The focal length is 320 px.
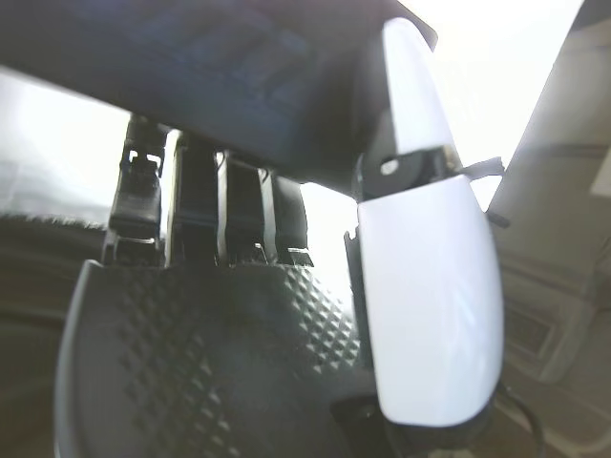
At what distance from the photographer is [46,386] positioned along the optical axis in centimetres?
46.7

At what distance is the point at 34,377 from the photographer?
0.463m
